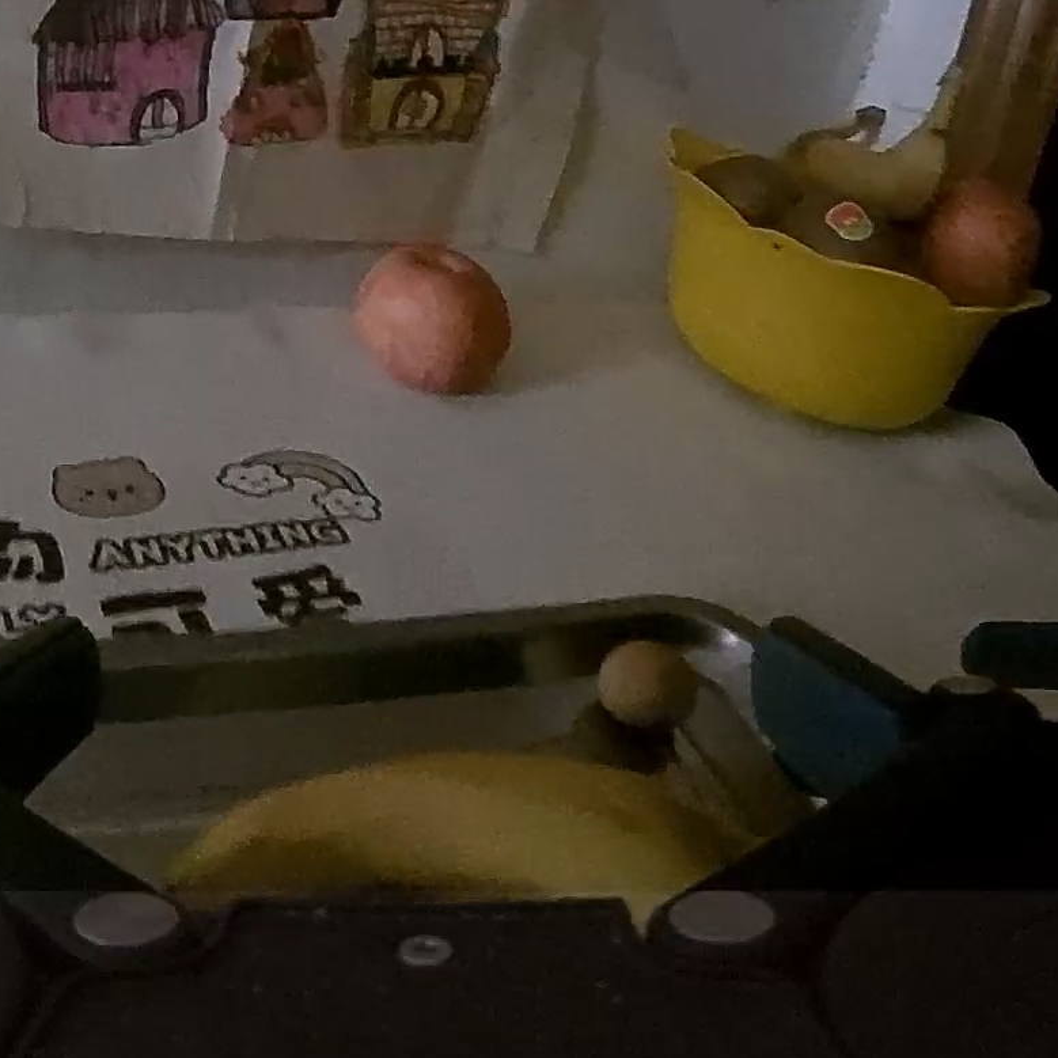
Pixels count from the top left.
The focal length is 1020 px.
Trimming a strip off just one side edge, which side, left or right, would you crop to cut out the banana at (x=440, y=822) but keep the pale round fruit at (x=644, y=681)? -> Left.
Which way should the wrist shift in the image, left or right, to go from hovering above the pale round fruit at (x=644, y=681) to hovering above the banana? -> Left.
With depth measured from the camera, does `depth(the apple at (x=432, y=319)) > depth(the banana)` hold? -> Yes.
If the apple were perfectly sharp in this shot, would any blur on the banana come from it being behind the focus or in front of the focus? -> In front of the focus.
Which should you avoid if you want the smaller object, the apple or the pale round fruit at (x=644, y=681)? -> The apple.
